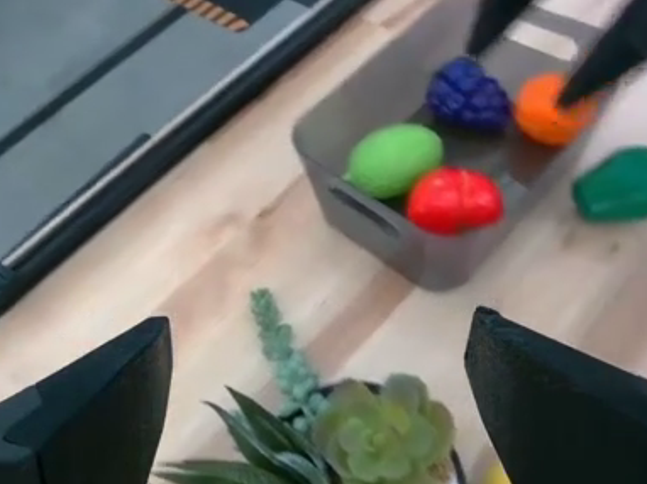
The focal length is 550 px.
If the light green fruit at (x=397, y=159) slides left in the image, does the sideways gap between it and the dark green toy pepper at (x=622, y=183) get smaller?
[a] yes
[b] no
b

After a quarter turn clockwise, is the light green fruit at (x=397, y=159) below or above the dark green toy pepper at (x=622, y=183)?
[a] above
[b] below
a

